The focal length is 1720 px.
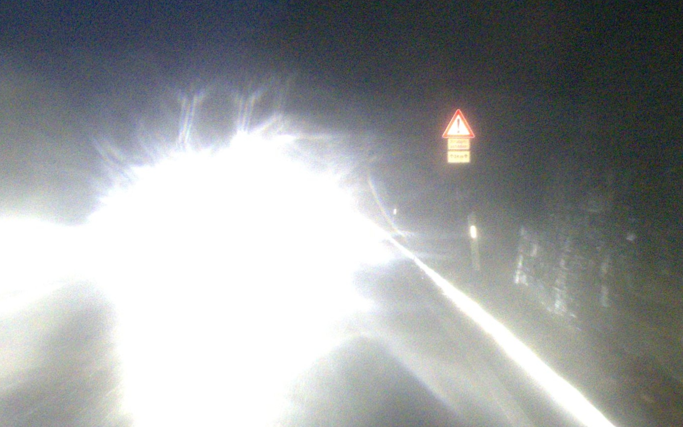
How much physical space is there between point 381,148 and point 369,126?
0.69 meters

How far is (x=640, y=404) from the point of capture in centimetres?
1105

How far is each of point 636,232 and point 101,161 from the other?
124 feet

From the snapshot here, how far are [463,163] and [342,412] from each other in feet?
109

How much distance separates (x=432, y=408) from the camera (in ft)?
38.6

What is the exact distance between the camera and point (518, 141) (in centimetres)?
4442

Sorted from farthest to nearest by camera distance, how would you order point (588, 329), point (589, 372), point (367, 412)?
point (588, 329) → point (589, 372) → point (367, 412)

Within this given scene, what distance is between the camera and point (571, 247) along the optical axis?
63.3ft

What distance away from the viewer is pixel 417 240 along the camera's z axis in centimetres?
4438

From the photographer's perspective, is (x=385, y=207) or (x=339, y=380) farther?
(x=385, y=207)

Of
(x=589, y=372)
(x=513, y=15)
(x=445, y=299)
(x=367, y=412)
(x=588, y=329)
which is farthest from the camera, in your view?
(x=513, y=15)

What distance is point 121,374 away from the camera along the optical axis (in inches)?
563

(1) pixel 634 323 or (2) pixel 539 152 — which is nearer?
(1) pixel 634 323

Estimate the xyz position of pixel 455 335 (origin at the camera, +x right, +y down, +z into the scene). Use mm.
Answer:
(1134, 1205, 17089)

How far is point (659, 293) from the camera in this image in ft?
44.2

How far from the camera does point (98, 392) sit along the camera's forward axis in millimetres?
12796

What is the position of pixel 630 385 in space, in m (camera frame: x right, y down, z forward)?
(2.00, 1.18, 11.85)

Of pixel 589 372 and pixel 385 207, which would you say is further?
pixel 385 207

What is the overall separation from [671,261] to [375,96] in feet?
104

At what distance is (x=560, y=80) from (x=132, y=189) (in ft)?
46.5

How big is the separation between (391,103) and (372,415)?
33.4 metres

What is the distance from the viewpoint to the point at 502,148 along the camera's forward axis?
44515 mm

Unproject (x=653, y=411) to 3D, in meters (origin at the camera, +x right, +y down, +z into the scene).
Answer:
(1.97, 1.24, 10.81)
